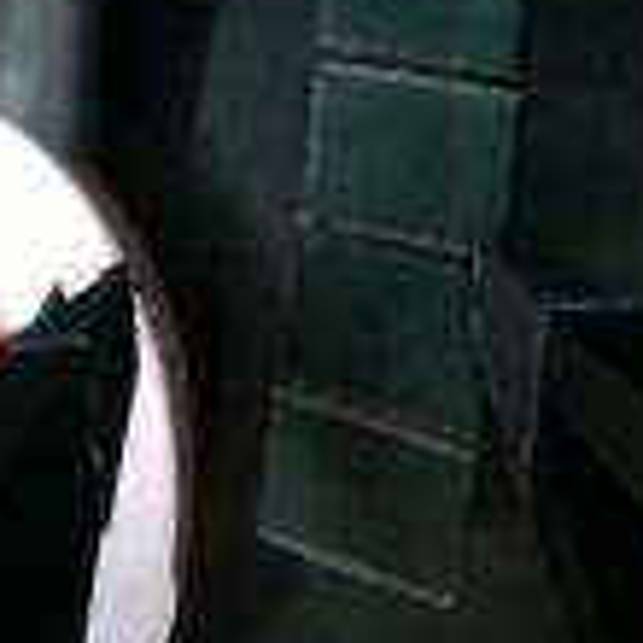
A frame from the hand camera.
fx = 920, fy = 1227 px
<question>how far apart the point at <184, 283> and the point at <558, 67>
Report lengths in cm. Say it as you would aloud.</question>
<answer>nine centimetres</answer>
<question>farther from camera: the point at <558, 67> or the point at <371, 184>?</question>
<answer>the point at <558, 67></answer>
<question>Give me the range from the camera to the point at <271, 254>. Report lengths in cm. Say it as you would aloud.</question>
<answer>twenty-one centimetres</answer>
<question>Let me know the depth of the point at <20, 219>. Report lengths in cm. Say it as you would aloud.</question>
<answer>twenty-one centimetres</answer>
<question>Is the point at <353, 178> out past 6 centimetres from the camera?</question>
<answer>yes</answer>
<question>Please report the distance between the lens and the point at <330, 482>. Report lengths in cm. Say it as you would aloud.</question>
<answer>sixteen centimetres</answer>
